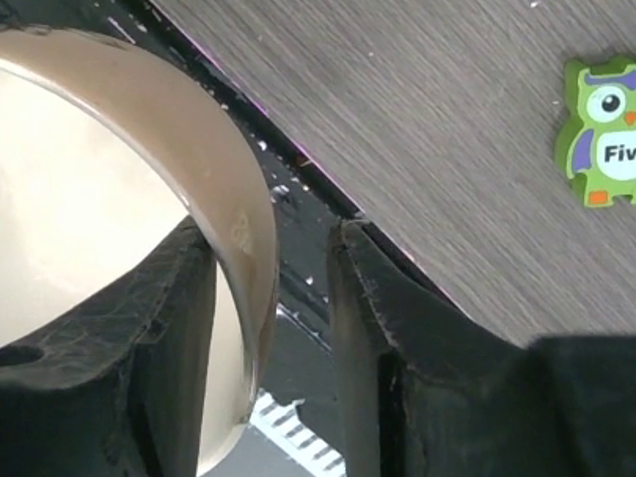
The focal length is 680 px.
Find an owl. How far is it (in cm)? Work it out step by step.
Pixel: (622, 140)
Endpoints: (621, 57), (621, 195)
Span in pixels = 195 - 57 = 138 px
Actual span ~ 6.6 cm
Distance = focal length * actual span / span in pixels = 680 * 6.6 / 138 = 32.5 cm
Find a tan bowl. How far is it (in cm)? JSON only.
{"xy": [40, 121], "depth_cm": 17.5}
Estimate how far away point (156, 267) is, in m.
0.109
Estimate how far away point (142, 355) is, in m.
0.074
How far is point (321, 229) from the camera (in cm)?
35.6
